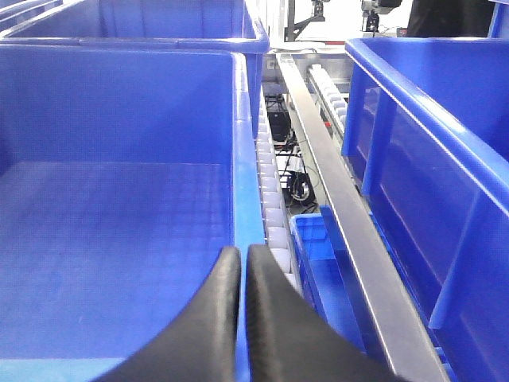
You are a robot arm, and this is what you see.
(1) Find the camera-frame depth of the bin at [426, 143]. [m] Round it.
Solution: 0.35 meters
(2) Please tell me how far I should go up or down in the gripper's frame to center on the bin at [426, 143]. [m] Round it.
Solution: 0.03 meters down
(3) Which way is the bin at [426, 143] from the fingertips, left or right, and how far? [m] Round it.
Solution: 0.16 meters to the right
